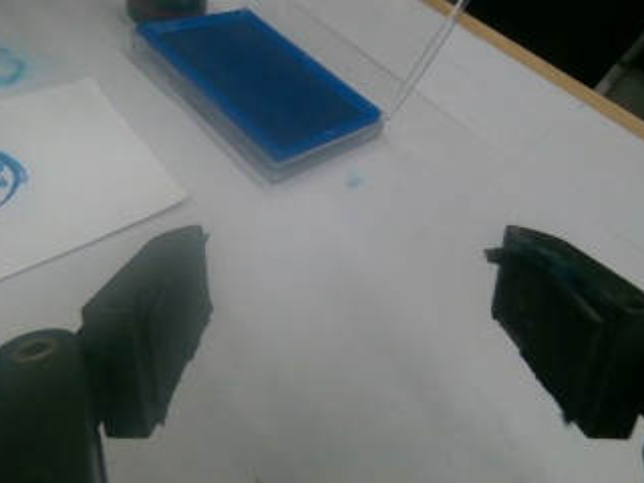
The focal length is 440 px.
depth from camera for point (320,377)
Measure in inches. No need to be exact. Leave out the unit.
6

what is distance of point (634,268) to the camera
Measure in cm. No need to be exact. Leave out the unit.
25

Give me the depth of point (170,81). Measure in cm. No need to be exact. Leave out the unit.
25

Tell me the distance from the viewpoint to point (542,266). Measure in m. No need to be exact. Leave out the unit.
0.08

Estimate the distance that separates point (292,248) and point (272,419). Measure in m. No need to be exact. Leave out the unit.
0.08

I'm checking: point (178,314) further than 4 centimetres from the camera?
yes

